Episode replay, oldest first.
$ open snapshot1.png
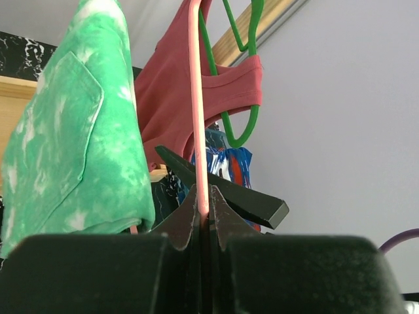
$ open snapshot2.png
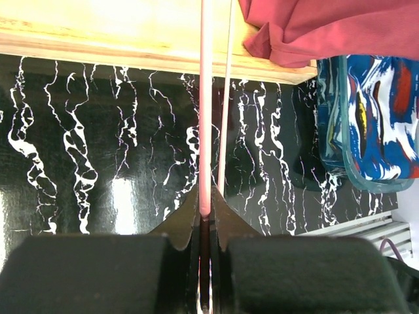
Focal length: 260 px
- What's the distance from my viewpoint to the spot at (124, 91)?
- About 35.2 cm
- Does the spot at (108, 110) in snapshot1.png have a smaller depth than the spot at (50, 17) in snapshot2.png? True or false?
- True
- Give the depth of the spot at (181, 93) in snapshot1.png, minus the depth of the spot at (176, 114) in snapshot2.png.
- 8.4 cm
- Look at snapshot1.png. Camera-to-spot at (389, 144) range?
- About 61.7 cm
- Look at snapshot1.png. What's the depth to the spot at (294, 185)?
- About 79.7 cm
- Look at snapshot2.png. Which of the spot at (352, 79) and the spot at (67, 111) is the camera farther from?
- The spot at (352, 79)
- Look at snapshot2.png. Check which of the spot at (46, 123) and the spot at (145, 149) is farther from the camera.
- The spot at (145, 149)
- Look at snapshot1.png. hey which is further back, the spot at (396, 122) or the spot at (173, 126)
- The spot at (396, 122)
